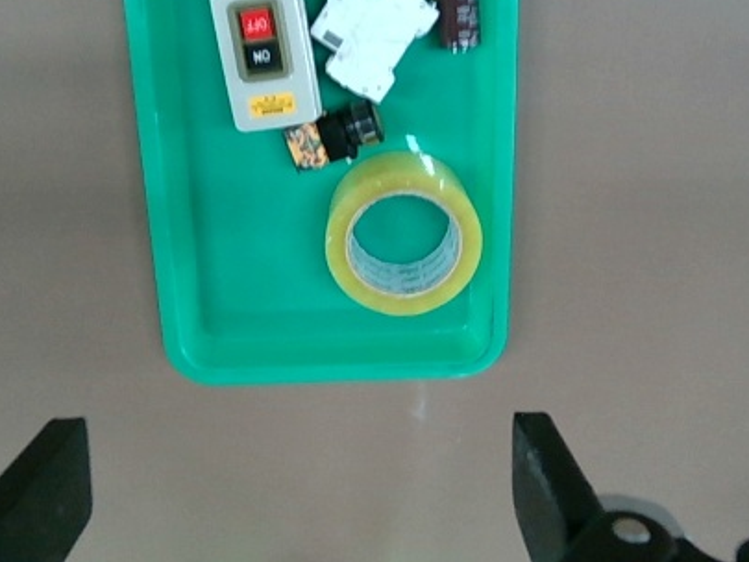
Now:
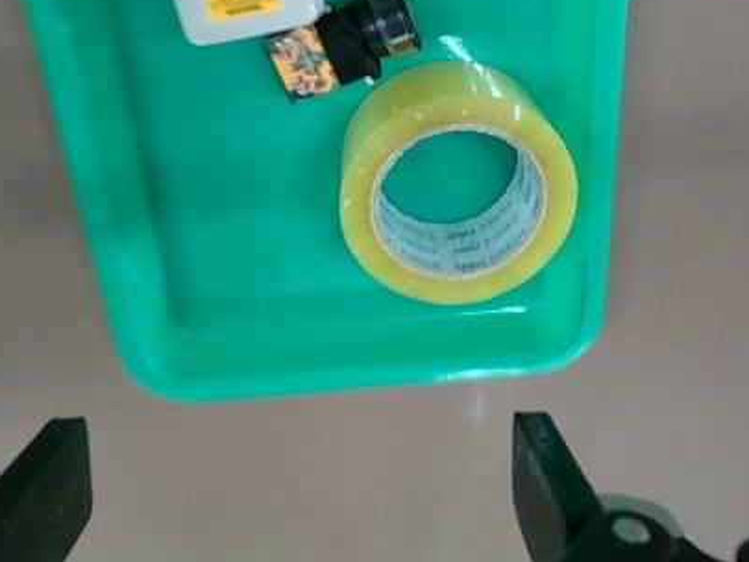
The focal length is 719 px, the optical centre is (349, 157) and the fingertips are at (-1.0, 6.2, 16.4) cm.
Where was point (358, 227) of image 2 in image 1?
[336, 257]
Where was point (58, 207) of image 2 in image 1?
[133, 237]
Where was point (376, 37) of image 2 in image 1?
[354, 132]
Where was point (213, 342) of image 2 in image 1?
[230, 342]
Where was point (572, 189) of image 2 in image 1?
[478, 237]
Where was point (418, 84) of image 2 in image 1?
[380, 163]
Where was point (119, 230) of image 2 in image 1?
[174, 255]
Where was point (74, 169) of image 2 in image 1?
[149, 210]
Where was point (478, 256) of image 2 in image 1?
[417, 283]
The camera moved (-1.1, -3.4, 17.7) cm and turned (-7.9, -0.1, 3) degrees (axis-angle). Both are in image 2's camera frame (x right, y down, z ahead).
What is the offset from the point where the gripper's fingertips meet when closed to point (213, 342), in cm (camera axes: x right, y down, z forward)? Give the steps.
Same point in image 1: (230, 342)
Lens distortion: small
With the camera's turn undone = (230, 342) rotated by (7.9, 0.1, -3) degrees = (241, 245)
Shift in y = 245 - 342 = -97 px
Pixels from centre = 245 - 157 = 88 px
Depth = (focal length * move down - pixels from centre * move ahead) / shift = (719 * (-3.4) - 88 * 17.7) / (-97) = (-2444.6 - 1557.6) / (-97) = -4002.2 / (-97) = 41.3 cm
Right of the camera = (x - centre x) * depth / focal length = (213 - 349) * 41.3 / 719 = -7.8 cm
Down from the camera = (y - centre y) * depth / focal length = (342 - 157) * 41.3 / 719 = 10.6 cm
Offset = (right, down, depth) - fingertips = (-7.8, 10.6, 41.3) - (-1.0, 6.2, 16.4) = (-6.8, 4.4, 24.9) cm
Would closing now pinch that exact spot? no
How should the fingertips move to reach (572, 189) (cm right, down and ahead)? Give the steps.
Same point in image 1: (478, 237)
Lens distortion: small
With the camera's turn undone = (478, 237) rotated by (7.9, 0.1, -3) degrees = (480, 131)
Shift in x = 480 - 572 = -92 px
Pixels from centre = 480 - 349 = 131 px
Depth = (focal length * move right - pixels from centre * move ahead) / shift = (719 * (-1.1) - 131 * 17.7) / (-92) = (-790.9 - 2318.7) / (-92) = -3109.6 / (-92) = 33.8 cm
Right of the camera = (x - centre x) * depth / focal length = (572 - 349) * 33.8 / 719 = 10.5 cm
Down from the camera = (y - centre y) * depth / focal length = (189 - 157) * 33.8 / 719 = 1.5 cm
Offset = (right, down, depth) - fingertips = (10.5, 1.5, 33.8) - (-1.0, 6.2, 16.4) = (11.5, -4.7, 17.4) cm
Would closing now pinch that exact spot? no
